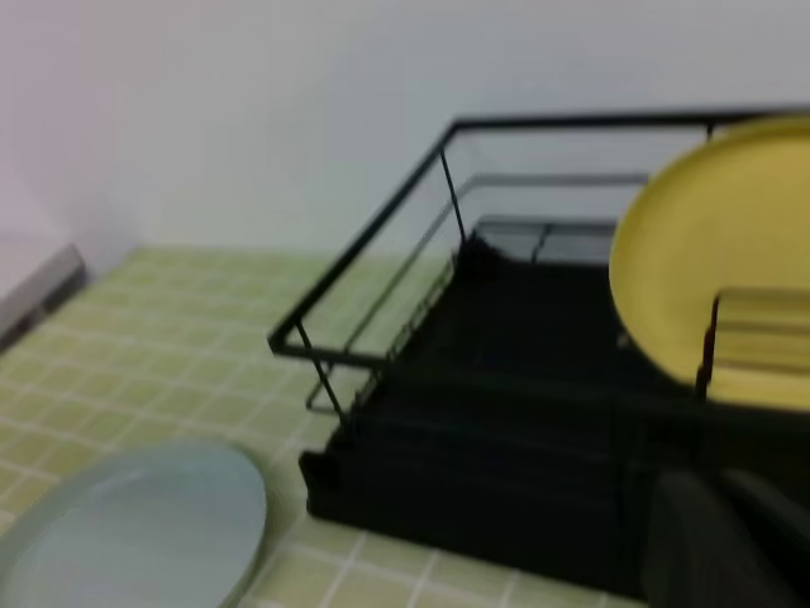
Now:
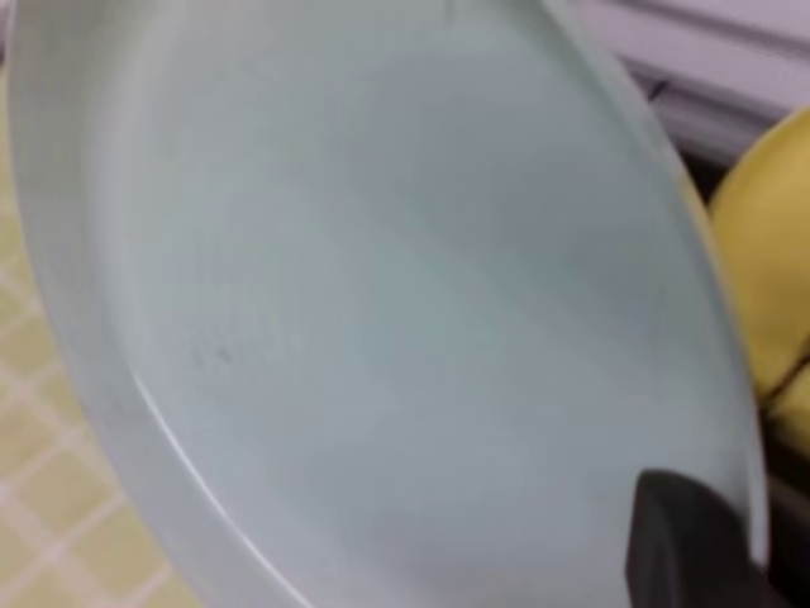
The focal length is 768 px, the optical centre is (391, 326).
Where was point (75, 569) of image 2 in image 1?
out of view
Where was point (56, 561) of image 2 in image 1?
out of view
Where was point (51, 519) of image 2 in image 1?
out of view
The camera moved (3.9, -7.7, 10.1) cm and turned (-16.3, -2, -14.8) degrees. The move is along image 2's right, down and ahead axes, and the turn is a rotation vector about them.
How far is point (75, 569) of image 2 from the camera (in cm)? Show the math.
In image 1: out of view, so can't triangulate
Estimated depth ≈ 36.5 cm
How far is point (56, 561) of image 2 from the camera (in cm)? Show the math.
In image 1: out of view, so can't triangulate
Estimated depth ≈ 36.8 cm
